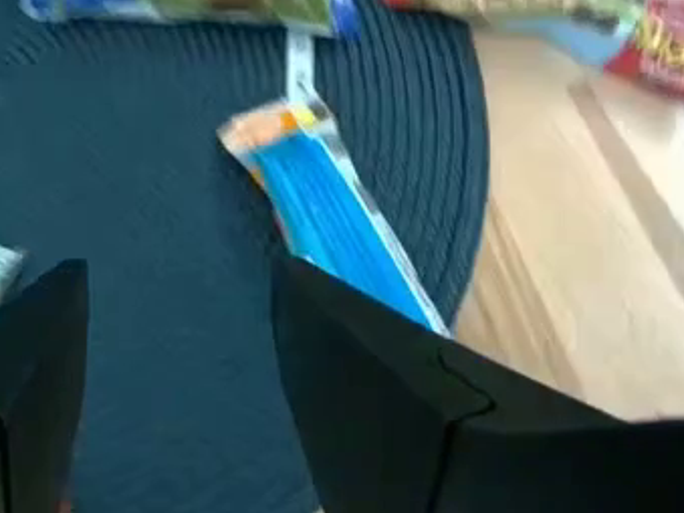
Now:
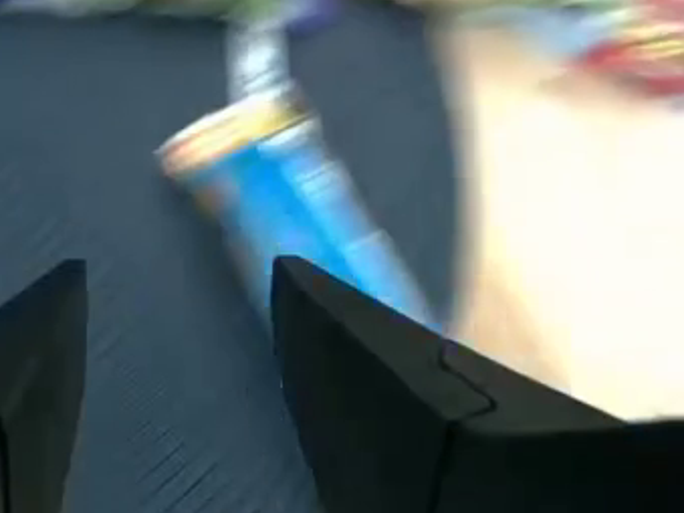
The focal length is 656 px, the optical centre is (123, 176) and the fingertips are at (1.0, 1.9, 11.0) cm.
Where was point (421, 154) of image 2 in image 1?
[451, 144]
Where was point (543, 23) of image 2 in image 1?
[573, 31]
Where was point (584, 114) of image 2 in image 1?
[608, 114]
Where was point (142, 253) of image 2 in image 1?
[200, 216]
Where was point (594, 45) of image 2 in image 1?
[618, 52]
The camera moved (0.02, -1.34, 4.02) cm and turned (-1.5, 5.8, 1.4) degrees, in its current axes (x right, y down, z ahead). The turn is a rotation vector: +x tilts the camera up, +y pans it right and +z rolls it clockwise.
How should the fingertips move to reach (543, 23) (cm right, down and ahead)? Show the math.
Match in image 1: (573, 31)
Lens distortion: small
Corrected for the turn = (573, 31) rotated by (1.5, -5.8, -1.4) degrees = (480, 13)
Parallax in x = 480 - 543 = -63 px
Pixels from centre = 480 - 123 = 357 px
Depth = (focal length * move right - pixels from centre * move ahead) / parallax = (656 * 0.02 - 357 * 4.02) / (-63) = (13.12 - 1435.14) / (-63) = -1422.02 / (-63) = 22.6 cm
Right of the camera ≈ 14.6 cm
Down from the camera ≈ -5.4 cm
From the fingertips = (right, down, depth) - fingertips = (14.6, -5.4, 22.6) - (1.0, 1.9, 11.0) = (13.6, -7.3, 11.6) cm
If I closed now, would that point be between the fingertips? no
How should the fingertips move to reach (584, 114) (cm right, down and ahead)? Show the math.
Match in image 1: (608, 114)
Lens distortion: small
Corrected for the turn = (608, 114) rotated by (1.5, -5.8, -1.4) degrees = (512, 91)
Parallax in x = 512 - 584 = -72 px
Pixels from centre = 512 - 123 = 389 px
Depth = (focal length * move right - pixels from centre * move ahead) / parallax = (656 * 0.02 - 389 * 4.02) / (-72) = (13.12 - 1563.78) / (-72) = -1550.66 / (-72) = 21.5 cm
Right of the camera ≈ 15.3 cm
Down from the camera ≈ -2.1 cm
From the fingertips = (right, down, depth) - fingertips = (15.3, -2.1, 21.5) - (1.0, 1.9, 11.0) = (14.3, -4.0, 10.5) cm
If I closed now, would that point be between the fingertips? no
